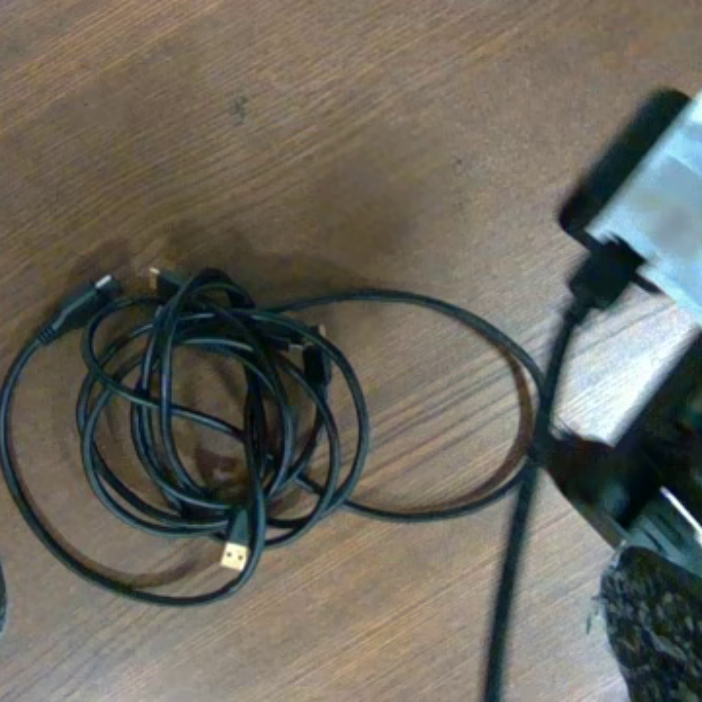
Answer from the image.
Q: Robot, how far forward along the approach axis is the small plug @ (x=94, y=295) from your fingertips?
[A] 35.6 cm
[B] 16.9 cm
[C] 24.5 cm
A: C
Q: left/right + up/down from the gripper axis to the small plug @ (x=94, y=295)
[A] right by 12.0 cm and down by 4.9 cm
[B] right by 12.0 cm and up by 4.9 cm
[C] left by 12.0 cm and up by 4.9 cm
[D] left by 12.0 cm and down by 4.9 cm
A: D
